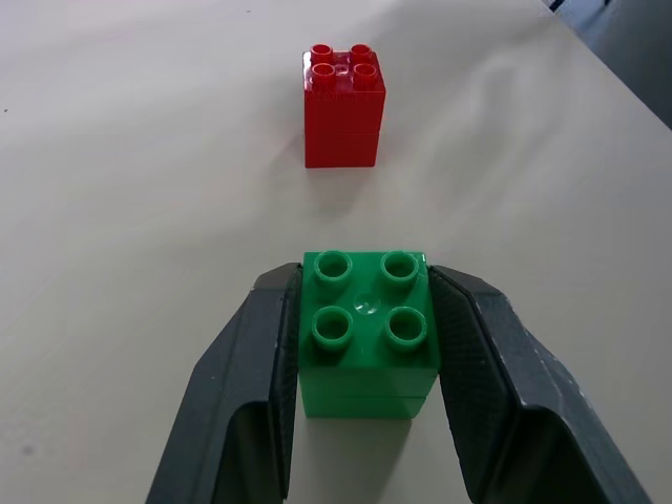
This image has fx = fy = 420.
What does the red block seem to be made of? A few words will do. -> Shiny hard plastic
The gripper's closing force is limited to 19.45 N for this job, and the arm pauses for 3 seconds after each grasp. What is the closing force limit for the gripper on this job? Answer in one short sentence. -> The closing force limit is 19.45 N.
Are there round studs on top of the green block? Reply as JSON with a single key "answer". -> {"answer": "yes"}
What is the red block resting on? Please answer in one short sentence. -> The red block is resting on a pale, flat surface.
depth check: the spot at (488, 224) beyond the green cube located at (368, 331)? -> Yes
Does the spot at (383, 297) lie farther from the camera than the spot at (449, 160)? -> No
